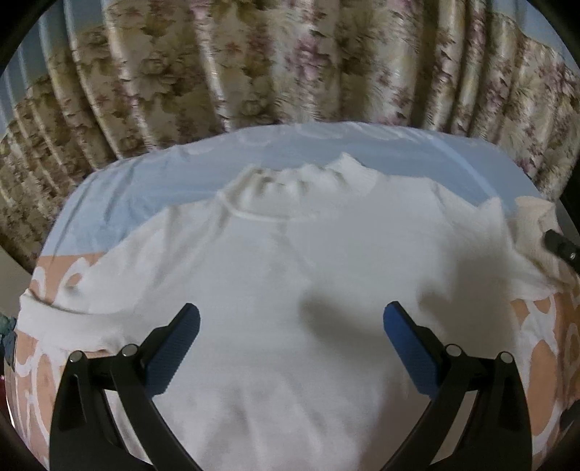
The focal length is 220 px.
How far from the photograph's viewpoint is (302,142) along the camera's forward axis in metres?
0.314

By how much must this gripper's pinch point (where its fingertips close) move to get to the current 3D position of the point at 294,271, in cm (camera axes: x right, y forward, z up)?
(0.3, 5.6, 0.6)

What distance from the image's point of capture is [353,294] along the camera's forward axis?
170mm

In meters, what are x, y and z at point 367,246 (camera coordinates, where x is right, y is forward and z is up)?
(0.070, 0.195, -0.008)

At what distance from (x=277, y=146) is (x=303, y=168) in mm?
75

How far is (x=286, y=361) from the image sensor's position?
142 millimetres

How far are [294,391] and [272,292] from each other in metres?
0.081

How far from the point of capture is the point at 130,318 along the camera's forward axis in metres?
0.159

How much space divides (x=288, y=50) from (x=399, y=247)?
0.494 m

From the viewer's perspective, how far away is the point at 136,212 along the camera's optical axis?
0.257 m

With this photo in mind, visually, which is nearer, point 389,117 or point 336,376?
point 336,376

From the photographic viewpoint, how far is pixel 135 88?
339mm

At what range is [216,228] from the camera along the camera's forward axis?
220 mm

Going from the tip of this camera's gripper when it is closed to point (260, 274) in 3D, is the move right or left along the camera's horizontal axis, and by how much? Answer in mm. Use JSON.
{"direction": "left", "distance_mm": 25}

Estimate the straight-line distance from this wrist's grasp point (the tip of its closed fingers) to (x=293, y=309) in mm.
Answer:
42

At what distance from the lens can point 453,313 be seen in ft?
0.476

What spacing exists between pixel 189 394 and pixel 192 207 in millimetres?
193

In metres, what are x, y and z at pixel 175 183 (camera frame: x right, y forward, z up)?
(-0.165, 0.282, 0.077)

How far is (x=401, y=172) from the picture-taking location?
0.263m

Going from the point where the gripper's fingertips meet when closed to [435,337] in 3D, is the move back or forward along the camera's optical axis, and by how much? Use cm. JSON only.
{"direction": "back", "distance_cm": 6.1}

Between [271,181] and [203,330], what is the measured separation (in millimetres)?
179

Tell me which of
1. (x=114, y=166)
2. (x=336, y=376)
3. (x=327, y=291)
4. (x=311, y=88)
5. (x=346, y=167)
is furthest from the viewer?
(x=311, y=88)

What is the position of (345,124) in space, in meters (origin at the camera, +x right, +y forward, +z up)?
(0.096, 0.346, 0.197)

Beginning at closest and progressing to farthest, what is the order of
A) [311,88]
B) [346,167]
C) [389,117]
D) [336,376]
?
1. [336,376]
2. [346,167]
3. [311,88]
4. [389,117]

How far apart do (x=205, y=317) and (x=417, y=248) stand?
0.199m

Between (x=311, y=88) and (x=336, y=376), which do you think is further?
(x=311, y=88)

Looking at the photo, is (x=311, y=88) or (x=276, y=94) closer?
(x=311, y=88)
